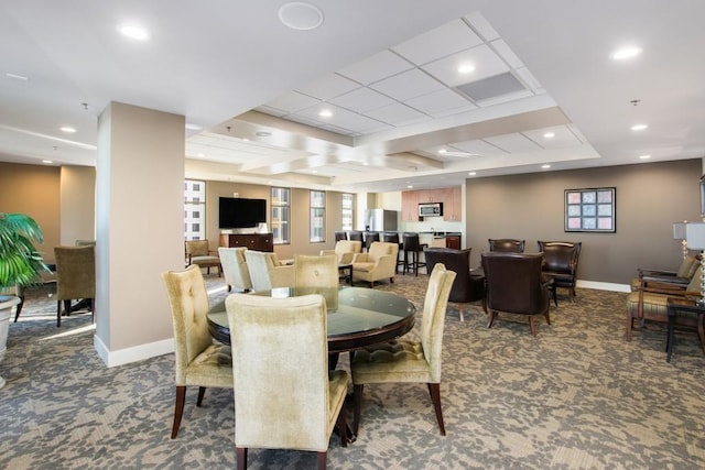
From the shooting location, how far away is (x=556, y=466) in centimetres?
187

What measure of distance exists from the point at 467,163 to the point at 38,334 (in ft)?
24.4

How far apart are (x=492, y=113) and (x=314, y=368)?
3566mm

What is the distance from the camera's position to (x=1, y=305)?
2816 mm

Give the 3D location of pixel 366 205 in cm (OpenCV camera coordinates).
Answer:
(53, -115, 1340)

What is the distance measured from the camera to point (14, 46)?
2.32 meters

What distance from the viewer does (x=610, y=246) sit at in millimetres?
6703

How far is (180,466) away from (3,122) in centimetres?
460

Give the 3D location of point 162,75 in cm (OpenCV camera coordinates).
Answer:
(-144, -121, 263)

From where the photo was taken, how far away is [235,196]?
9.68 meters

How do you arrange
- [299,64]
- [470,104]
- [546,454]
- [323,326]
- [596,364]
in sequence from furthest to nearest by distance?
1. [470,104]
2. [596,364]
3. [299,64]
4. [546,454]
5. [323,326]

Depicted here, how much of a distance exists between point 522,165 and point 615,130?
259cm

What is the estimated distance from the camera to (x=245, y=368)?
1564 millimetres

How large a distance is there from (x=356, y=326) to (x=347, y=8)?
1.75 metres

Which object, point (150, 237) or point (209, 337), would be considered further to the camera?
point (150, 237)

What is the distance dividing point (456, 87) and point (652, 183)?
524cm

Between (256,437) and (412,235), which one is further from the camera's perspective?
(412,235)

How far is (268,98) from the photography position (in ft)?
10.2

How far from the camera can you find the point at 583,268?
22.9 ft

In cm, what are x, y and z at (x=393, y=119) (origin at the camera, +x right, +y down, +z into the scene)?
(54, -150, 450)

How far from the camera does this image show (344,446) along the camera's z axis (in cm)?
202

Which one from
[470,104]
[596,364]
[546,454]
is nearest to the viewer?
[546,454]

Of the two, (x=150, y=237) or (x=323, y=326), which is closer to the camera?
(x=323, y=326)
